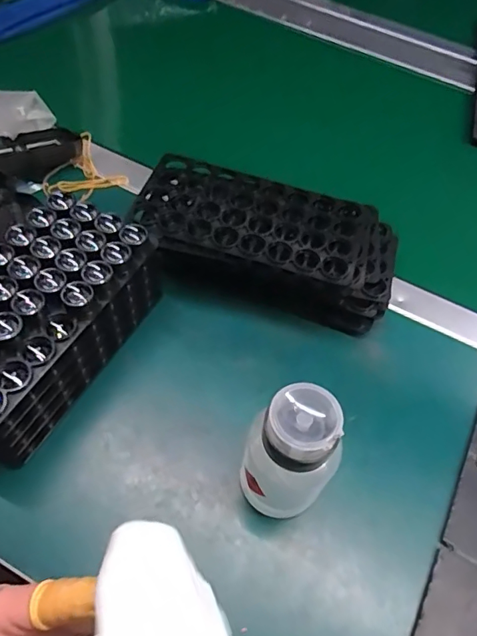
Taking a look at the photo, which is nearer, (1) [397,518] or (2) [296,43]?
(1) [397,518]

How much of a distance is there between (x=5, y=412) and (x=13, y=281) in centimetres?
9.7

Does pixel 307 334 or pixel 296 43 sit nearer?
pixel 307 334

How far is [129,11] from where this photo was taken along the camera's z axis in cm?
81.5

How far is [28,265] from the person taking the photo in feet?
1.213

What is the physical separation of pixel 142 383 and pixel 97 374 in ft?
0.122

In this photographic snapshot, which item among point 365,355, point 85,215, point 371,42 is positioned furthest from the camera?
point 371,42

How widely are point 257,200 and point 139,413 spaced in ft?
0.696

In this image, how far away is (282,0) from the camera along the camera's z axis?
31.70 inches

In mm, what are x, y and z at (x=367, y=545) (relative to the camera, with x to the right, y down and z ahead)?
(94, 167, 352)

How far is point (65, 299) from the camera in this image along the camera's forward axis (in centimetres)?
35.7

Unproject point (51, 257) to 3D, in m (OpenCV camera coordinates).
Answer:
(-0.139, -0.044, 0.376)

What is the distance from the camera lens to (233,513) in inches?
14.20

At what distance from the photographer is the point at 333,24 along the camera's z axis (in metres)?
0.778

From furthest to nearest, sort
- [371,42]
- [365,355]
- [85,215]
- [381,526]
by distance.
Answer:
[371,42], [365,355], [85,215], [381,526]

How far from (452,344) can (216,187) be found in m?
0.261

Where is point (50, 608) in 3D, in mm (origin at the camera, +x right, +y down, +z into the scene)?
(-77, 119, 199)

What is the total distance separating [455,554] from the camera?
0.344 m

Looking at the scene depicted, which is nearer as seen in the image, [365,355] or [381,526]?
[381,526]

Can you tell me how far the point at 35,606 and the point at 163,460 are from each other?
18.4 centimetres

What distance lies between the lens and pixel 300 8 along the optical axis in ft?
2.606

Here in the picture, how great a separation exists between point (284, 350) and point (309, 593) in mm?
193

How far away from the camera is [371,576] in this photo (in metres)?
0.338
